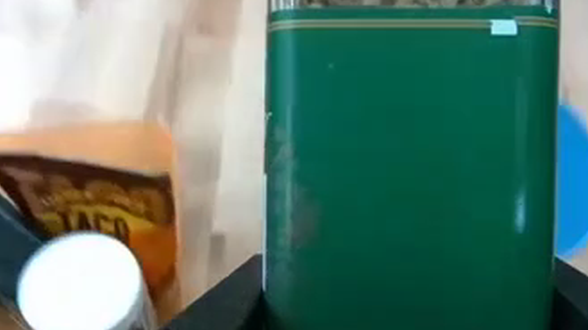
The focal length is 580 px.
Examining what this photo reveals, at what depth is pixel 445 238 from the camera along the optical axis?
0.078 metres

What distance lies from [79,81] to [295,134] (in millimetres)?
385

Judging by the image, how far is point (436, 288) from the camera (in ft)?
0.256

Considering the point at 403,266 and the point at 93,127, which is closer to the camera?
the point at 403,266

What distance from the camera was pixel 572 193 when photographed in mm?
339

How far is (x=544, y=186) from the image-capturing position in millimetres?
77

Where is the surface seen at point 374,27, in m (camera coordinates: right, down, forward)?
(0.011, -0.019, 0.080)

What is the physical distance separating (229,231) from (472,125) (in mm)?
304

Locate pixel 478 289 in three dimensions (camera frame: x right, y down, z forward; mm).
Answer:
(25, 17, 77)

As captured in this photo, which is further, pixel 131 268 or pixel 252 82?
pixel 252 82

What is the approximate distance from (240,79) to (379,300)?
378 millimetres

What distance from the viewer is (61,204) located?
10.58 inches

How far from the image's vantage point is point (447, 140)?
0.078 meters

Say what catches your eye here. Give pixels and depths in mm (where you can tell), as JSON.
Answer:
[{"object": "glass spice jar", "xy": [410, 152]}, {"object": "white-capped jar", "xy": [83, 291], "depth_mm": 230}]

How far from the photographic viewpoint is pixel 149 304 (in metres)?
0.251

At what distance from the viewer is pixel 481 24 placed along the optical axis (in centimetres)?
7.7

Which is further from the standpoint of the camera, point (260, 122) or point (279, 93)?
point (260, 122)

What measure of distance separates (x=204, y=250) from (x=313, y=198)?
0.290 meters
